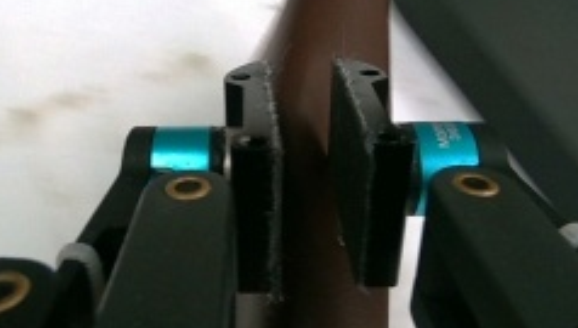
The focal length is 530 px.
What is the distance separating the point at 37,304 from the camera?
0.185ft

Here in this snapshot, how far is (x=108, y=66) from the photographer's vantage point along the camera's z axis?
0.207 m

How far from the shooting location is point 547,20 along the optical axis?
0.265 m

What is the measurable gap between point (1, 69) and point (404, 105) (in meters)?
0.164

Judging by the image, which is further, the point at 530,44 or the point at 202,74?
the point at 530,44

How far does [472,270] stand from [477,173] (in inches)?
0.76

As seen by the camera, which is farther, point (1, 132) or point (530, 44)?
point (530, 44)

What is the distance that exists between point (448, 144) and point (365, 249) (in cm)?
2.3

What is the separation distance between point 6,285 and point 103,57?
0.544 feet

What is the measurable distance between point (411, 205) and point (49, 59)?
17.0 cm

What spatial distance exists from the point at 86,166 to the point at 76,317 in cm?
13.4

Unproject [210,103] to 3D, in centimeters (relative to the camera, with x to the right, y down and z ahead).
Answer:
(-3.2, -2.4, 20.9)

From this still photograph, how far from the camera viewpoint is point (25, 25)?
0.209 metres

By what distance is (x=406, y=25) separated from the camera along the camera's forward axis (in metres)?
0.247

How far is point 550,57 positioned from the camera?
10.01 inches

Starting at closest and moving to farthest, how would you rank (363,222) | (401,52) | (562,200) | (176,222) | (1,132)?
(176,222), (363,222), (1,132), (562,200), (401,52)

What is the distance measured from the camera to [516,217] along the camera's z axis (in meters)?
0.071

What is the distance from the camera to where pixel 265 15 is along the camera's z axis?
23.4 centimetres

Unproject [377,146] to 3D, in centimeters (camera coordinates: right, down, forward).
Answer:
(1.4, -0.3, 8.4)

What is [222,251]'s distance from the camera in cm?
6.3

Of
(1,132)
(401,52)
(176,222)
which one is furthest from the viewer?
(401,52)

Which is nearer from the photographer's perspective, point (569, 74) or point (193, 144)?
point (193, 144)

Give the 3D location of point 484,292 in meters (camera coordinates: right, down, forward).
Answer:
(0.022, 0.015, 0.063)
